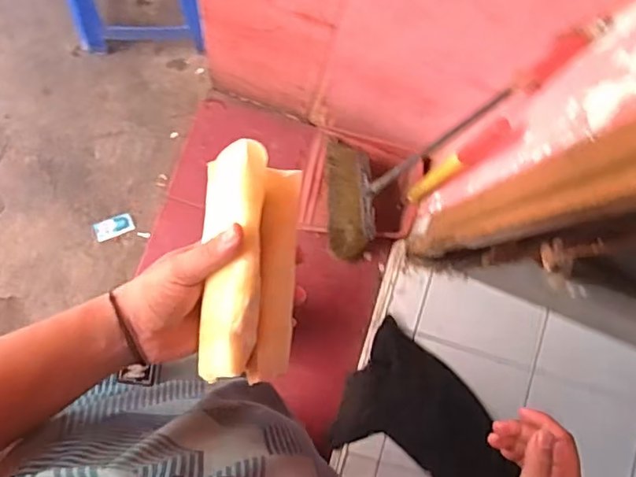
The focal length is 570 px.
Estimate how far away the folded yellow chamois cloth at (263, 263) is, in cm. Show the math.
Endpoints: (254, 139), (240, 376)
Physical size ≈ 16.9 cm
Size in pixels = sqrt((254 - 240)^2 + (376 - 139)^2) = 237 px
Distance from the camera = focal length * physical size / size in pixels = 570 * 16.9 / 237 = 40.6 cm
